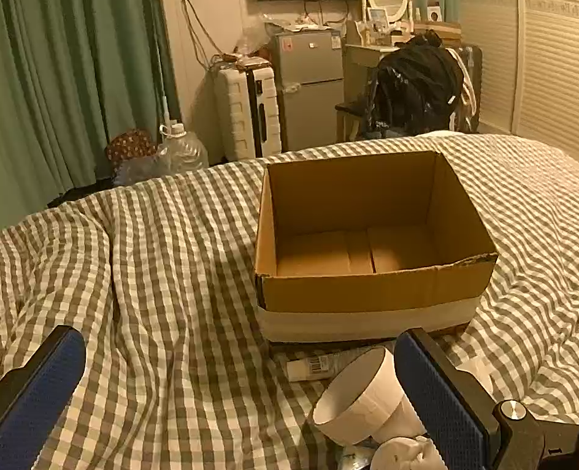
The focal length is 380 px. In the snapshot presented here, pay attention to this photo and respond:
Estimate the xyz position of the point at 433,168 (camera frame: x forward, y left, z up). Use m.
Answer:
(0.443, -0.181, 0.081)

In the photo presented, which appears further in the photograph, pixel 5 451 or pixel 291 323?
pixel 291 323

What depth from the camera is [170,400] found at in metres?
0.302

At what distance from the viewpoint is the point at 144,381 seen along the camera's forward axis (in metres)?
0.309

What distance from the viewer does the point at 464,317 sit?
325 millimetres

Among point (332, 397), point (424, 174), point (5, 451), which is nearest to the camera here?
point (5, 451)

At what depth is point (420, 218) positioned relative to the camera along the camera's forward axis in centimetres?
48.0

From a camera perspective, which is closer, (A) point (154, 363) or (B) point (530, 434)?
(B) point (530, 434)

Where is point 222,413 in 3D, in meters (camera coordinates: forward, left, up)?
(0.298, 0.054, -0.156)

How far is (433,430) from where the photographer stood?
0.089 meters

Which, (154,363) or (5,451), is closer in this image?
(5,451)

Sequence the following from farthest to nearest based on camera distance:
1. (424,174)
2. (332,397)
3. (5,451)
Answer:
(424,174)
(332,397)
(5,451)

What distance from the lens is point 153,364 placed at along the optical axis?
1.072 feet

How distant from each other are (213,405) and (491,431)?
28.1 centimetres

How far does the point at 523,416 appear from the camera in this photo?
0.225 feet

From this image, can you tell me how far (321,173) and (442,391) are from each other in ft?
1.247

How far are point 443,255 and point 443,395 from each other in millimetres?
360

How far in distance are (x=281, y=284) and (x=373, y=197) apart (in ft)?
0.719

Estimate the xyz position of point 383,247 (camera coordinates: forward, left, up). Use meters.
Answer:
(0.455, -0.116, -0.016)

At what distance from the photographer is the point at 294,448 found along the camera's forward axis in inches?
10.78

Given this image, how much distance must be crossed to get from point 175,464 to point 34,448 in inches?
9.45

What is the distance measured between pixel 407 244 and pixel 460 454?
399mm

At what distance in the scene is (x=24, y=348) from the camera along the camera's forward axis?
0.966 feet
